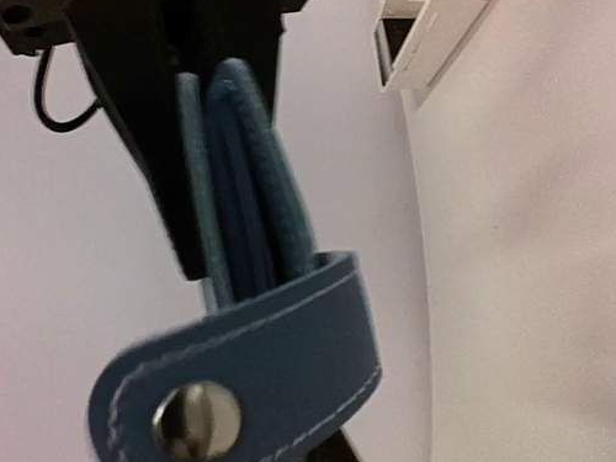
The distance between the lens and the spot at (516, 340) is 13 inches.
The spot at (67, 63) has a depth from the camera of 24 inches.
Along the camera's viewing axis, the spot at (559, 56) is 10 inches out.
